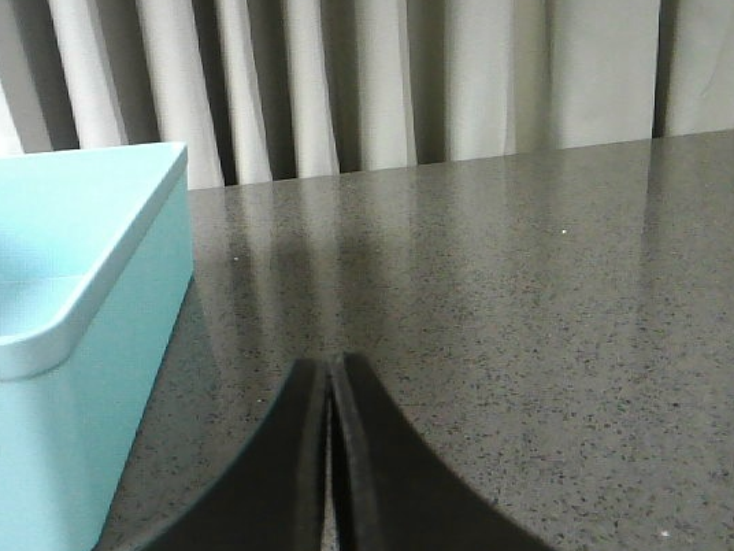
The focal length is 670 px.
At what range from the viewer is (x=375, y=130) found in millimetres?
773

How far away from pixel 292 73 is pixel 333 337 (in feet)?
1.358

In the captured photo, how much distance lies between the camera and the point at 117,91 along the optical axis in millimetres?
708

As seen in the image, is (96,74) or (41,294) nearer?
(41,294)

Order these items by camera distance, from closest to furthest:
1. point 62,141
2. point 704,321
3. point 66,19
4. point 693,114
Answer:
point 704,321 → point 66,19 → point 62,141 → point 693,114

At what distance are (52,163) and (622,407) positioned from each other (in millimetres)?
416

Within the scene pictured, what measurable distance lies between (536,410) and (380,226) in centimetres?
29.0

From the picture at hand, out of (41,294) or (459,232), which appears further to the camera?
(459,232)

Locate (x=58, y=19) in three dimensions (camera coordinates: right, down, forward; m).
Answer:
(-0.318, -0.263, 0.670)

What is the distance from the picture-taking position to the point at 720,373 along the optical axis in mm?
359

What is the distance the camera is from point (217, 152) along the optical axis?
0.755 meters

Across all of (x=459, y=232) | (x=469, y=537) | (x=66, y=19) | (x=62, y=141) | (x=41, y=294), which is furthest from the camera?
(x=62, y=141)

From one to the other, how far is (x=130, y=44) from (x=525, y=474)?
24.70 inches

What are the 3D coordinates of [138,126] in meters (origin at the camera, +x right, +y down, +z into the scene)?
(-0.257, -0.167, 0.742)

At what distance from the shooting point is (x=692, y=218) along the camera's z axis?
0.558 meters

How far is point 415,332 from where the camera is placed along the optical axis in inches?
16.45

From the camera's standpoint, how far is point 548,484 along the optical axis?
29.3 cm

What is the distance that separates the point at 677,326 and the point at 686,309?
0.025 meters

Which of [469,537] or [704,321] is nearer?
[469,537]

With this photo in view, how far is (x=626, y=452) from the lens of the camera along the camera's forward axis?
30.9 centimetres

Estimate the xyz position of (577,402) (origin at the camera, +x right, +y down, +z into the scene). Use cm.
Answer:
(10.4, 6.2, 34.4)

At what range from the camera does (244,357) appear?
405 mm

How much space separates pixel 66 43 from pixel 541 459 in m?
0.628
